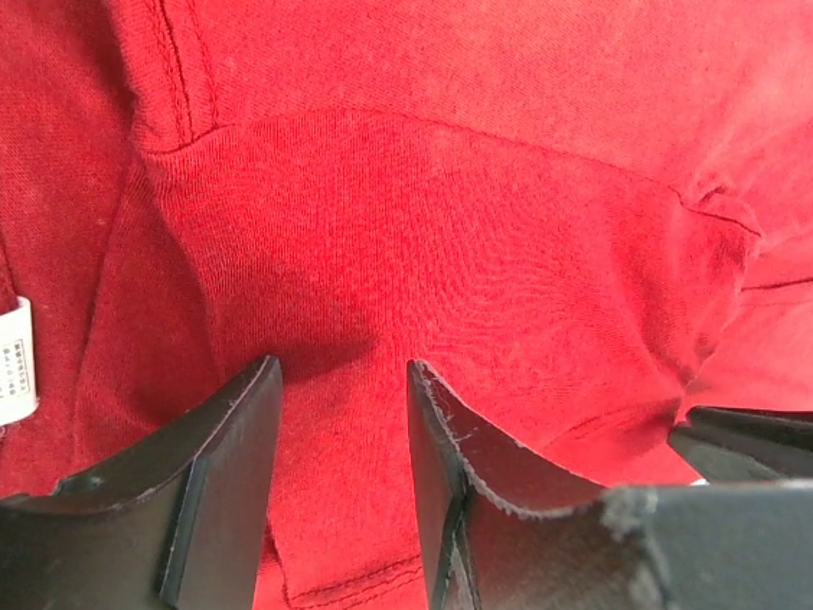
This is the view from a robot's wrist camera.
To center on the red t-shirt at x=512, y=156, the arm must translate right.
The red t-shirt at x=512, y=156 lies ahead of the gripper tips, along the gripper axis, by 2 inches.
